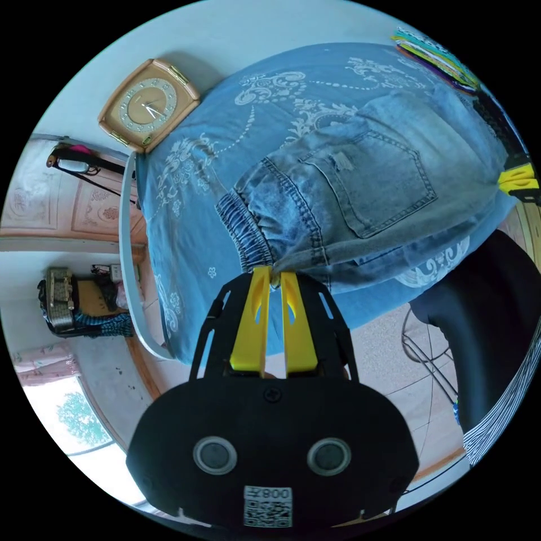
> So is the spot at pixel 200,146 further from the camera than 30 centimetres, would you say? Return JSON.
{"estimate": true}
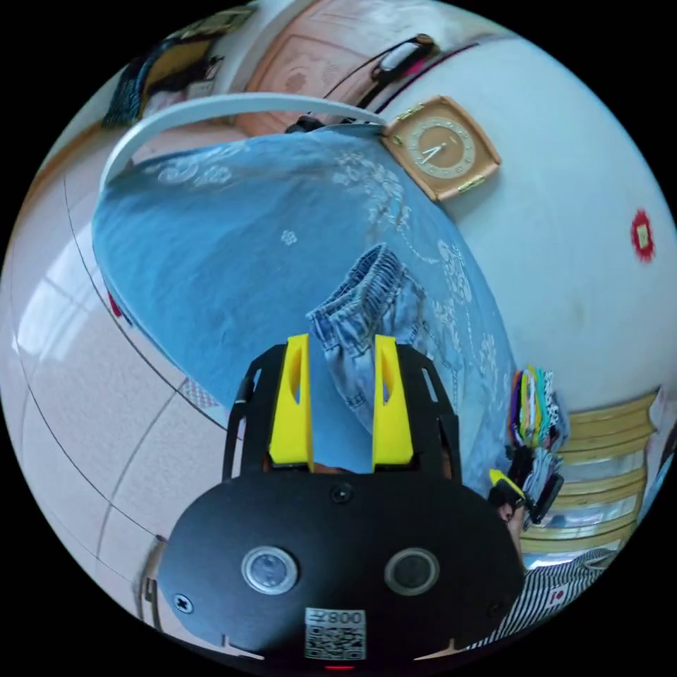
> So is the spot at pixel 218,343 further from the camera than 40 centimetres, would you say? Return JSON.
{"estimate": false}
